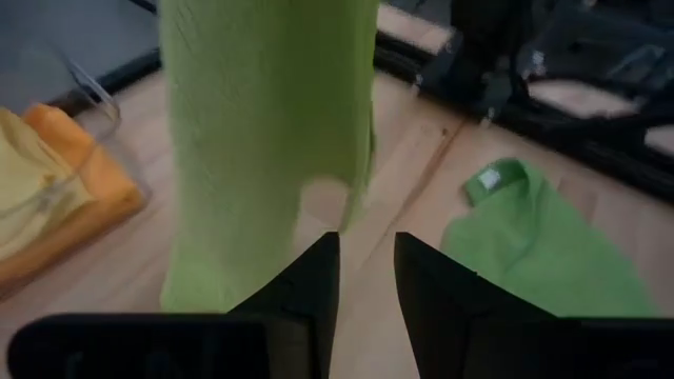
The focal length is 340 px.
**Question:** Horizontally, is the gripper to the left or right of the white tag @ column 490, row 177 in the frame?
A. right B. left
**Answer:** B. left

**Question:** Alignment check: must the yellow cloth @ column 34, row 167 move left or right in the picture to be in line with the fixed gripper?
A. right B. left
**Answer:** A. right

